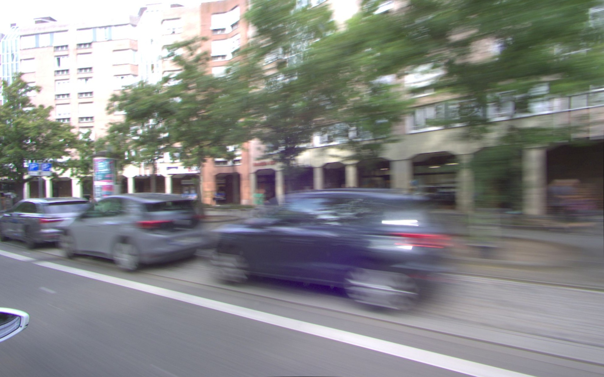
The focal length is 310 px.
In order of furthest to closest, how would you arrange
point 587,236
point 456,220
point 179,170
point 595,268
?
point 179,170, point 456,220, point 587,236, point 595,268

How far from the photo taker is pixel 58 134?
2276cm

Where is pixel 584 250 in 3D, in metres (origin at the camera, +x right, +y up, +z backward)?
(6.07, -1.16, -6.65)

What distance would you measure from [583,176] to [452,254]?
1440cm

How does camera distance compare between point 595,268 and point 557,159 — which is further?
point 557,159

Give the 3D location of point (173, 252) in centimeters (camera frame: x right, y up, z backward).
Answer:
(-264, -114, -631)

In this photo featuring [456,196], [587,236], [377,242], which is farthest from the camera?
[456,196]

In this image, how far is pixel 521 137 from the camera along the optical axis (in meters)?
12.0

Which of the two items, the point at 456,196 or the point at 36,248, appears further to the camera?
the point at 456,196

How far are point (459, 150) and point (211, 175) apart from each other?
24.3m

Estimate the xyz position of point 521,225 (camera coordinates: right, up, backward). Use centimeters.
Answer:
(773, -105, -1090)

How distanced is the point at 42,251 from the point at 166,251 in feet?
17.6

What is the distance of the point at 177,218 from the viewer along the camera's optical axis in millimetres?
6475

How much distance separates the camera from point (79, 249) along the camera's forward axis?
736 centimetres

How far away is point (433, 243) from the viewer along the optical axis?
12.4 feet

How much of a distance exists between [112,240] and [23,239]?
703cm

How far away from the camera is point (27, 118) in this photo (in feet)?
67.7

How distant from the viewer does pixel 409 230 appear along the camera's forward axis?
3787mm

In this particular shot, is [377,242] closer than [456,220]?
Yes

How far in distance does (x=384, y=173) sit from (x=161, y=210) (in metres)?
23.2

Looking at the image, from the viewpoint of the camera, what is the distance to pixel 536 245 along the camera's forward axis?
7.69 meters

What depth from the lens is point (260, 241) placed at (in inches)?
188

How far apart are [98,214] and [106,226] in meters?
0.60
